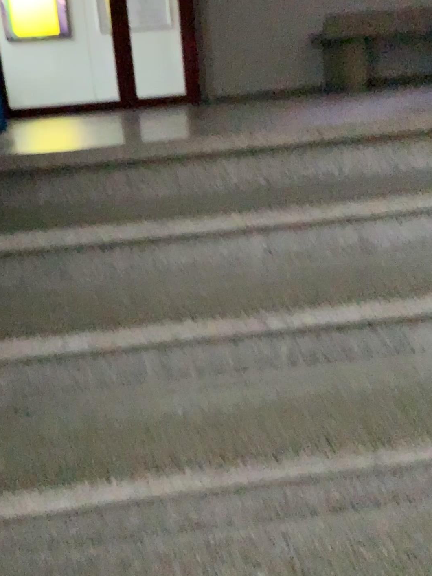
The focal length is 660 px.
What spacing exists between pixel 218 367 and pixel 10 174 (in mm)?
957

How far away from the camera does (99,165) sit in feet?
6.25

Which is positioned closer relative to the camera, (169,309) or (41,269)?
(169,309)

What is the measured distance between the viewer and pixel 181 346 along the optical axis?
1421mm

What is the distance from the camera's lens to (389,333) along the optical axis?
1490 mm

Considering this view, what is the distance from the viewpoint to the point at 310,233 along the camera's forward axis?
1705 millimetres

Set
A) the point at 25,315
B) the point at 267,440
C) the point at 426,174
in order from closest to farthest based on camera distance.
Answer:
the point at 267,440, the point at 25,315, the point at 426,174

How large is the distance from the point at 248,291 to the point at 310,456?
1.60ft

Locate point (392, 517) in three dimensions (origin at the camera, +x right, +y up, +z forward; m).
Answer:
(0.33, -0.42, 1.23)

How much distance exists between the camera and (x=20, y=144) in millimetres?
2742

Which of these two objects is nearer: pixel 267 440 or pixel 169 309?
pixel 267 440

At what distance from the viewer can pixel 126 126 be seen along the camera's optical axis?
2151 millimetres

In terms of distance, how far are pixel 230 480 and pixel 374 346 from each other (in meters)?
0.49

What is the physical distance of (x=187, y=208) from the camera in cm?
178

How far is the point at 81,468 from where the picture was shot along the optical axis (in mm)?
1194

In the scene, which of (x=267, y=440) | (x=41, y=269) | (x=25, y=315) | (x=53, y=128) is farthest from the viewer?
(x=53, y=128)

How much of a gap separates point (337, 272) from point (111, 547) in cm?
81

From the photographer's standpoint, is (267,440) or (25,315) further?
(25,315)

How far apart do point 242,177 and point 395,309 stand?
646 mm

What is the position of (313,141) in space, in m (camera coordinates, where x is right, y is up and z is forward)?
(0.29, 0.43, 1.92)

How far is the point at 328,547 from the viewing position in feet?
3.89

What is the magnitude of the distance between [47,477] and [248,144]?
110cm

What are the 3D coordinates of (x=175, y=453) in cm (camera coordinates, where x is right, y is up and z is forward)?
(-7, -30, 120)
